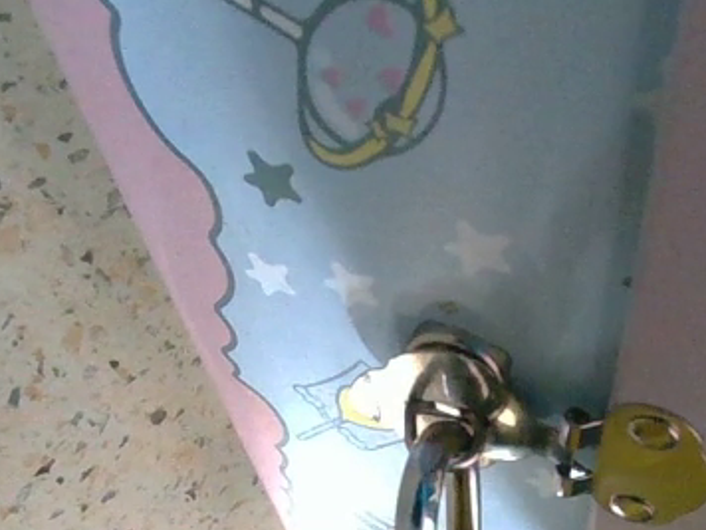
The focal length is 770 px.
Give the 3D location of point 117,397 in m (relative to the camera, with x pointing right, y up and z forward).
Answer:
(-0.040, -0.023, 0.133)

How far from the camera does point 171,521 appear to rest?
6.12 inches

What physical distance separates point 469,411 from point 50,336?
6.6cm

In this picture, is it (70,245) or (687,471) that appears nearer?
(687,471)

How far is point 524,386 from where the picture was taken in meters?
0.084

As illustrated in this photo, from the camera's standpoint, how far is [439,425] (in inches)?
3.45

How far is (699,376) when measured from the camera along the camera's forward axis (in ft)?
0.214

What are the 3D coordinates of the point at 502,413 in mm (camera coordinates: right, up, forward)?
(17, -17, 85)

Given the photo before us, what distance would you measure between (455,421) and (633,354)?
26mm

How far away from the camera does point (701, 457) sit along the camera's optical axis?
7.2cm

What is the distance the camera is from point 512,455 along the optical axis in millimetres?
88

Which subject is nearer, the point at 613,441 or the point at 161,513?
the point at 613,441

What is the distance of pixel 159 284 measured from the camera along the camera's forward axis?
0.133m

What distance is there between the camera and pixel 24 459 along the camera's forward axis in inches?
4.76

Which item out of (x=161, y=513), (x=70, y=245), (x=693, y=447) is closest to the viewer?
(x=693, y=447)

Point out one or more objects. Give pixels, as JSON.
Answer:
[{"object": "cartoon-print tin", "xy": [449, 108]}]

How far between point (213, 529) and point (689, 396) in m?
0.126
